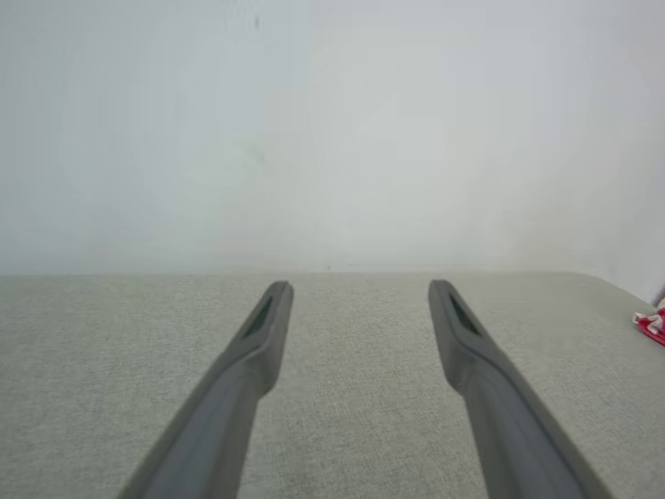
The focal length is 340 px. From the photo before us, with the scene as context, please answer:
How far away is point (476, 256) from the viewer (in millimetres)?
705

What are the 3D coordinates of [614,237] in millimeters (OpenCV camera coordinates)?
(735, -31, 842)

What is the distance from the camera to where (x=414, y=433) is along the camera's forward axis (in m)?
0.195

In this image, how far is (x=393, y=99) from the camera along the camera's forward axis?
0.492 metres

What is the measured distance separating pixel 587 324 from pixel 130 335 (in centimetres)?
44.2

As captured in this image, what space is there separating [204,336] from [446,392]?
16.8 centimetres

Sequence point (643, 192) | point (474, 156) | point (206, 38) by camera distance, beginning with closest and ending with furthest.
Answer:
1. point (206, 38)
2. point (474, 156)
3. point (643, 192)

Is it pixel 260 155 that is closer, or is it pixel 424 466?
pixel 424 466

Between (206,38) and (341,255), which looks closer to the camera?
(206,38)

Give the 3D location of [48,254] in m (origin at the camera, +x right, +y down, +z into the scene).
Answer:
(-0.360, 0.007, 0.442)

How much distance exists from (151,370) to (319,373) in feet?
0.329

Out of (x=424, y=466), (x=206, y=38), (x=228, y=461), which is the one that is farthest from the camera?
(x=206, y=38)

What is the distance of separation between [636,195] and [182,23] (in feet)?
3.344

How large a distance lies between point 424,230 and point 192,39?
0.455 meters

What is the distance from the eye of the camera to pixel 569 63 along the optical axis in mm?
561

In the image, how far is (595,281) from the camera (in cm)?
54.1

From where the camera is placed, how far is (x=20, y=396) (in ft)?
0.584

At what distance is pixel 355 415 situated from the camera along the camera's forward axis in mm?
200

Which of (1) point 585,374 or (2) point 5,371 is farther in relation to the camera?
(1) point 585,374

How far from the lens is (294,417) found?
0.629ft

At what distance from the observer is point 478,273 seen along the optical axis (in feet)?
1.482

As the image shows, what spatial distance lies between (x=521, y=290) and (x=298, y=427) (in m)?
0.351

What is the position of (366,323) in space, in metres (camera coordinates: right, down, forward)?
(0.028, 0.062, 0.287)
